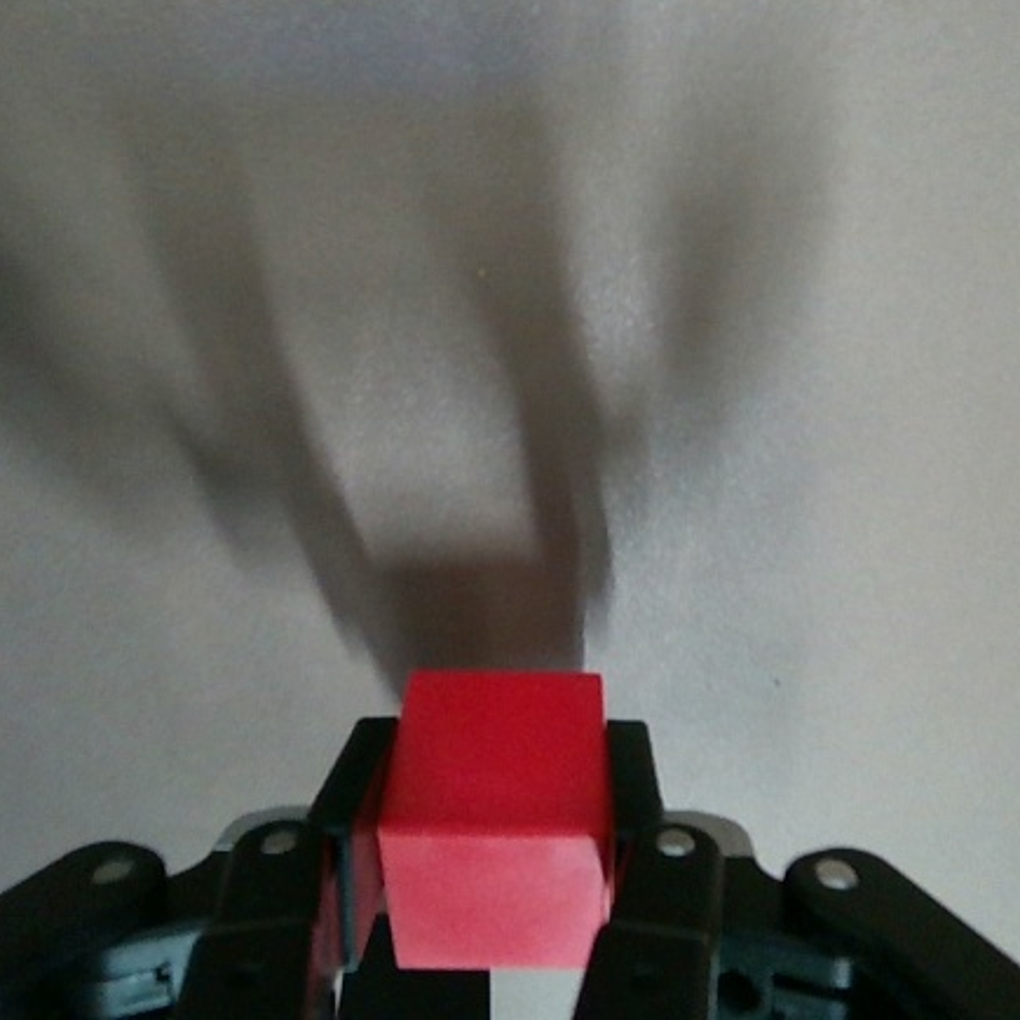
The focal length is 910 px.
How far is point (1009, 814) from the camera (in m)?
0.21
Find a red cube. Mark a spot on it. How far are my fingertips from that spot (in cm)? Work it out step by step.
Where the fingertips would meet: at (501, 810), depth: about 16.4 cm
Red cube: at (495, 819), depth: about 13.0 cm
Ahead = object depth - fingertip depth = 13.0 - 16.4 = -3.4 cm
Right of the fingertips: about 0.1 cm
Down from the fingertips: about -1.2 cm
Total distance = sqrt(ahead^2 + right^2 + down^2) = sqrt((-3.4)^2 + 0.1^2 + (-1.2)^2) = 3.6 cm
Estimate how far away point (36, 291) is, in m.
0.13
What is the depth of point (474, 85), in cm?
11.7
